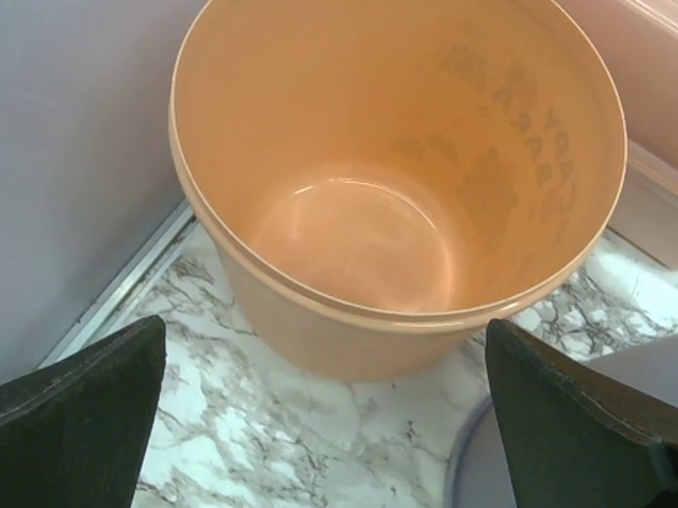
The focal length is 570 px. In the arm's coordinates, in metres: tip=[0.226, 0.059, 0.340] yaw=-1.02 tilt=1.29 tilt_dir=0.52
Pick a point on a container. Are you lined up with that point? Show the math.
Container: at (398, 132)
Spot straight below the gripper: (295, 449)
Gap right in the picture ≈ 0.075 m
Gap up in the picture ≈ 0.247 m
Picture right, in the arm's axes = (cos(yaw), sin(yaw)) = (cos(-1.02), sin(-1.02)) = (0.523, -0.852)
Picture up, in the arm's axes = (-sin(yaw), cos(yaw)) = (0.852, 0.523)
Move = gap right × picture right + gap up × picture up = 0.075 × (0.523, -0.852) + 0.247 × (0.852, 0.523) = (0.250, 0.065) m
Goal = tip + move = (0.226, 0.059) + (0.250, 0.065) = (0.476, 0.124) m
Distance to move = √(0.250² + 0.065²) = 0.258 m
Lined up (within 0.02 m)? 0.258 ≥ 0.02, so no
